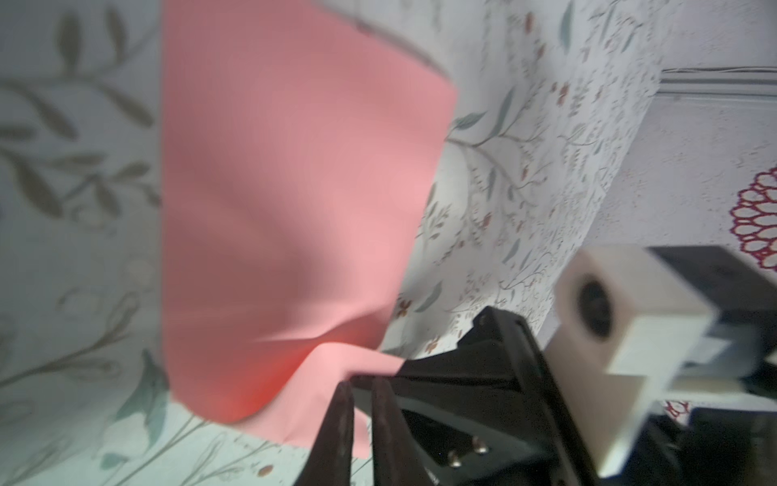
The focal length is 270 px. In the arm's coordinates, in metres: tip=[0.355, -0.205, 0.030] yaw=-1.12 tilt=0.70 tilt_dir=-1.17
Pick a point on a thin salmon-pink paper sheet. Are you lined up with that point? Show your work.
Thin salmon-pink paper sheet: at (306, 118)
Going straight down, the gripper lands at: (316, 342)
Offset right in the picture ≈ 0.005 m (measured parallel to the ground, though from here the point appears left of the landing spot)
Offset up in the picture ≈ 0.081 m
Picture right, in the arm's axes = (cos(yaw), sin(yaw)) = (cos(-1.12), sin(-1.12)) = (0.436, -0.900)
Picture up, in the arm's axes = (-sin(yaw), cos(yaw)) = (0.900, 0.436)
Move = offset right · picture right + offset up · picture up = 0.005 · (0.436, -0.900) + 0.081 · (0.900, 0.436) = (0.075, 0.031) m
Target = tip + move = (0.355, -0.205) + (0.075, 0.031) = (0.430, -0.174) m
Length of the move = √(0.075² + 0.031²) = 0.081 m
Lined up (within 0.02 m)? 0.081 ≥ 0.02, so no
